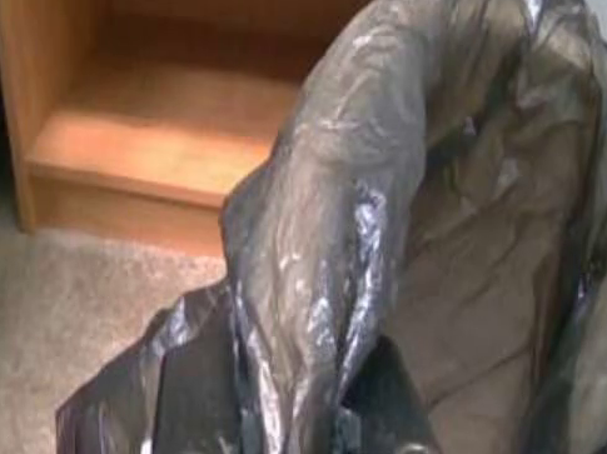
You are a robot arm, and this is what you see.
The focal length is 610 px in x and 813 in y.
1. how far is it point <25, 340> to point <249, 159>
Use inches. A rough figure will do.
9 inches
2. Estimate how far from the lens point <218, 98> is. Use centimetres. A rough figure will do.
65 centimetres
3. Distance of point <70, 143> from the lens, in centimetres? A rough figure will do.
56 centimetres
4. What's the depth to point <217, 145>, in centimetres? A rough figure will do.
60 centimetres
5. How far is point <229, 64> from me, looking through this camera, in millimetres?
699 millimetres
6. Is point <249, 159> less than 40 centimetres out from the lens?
No
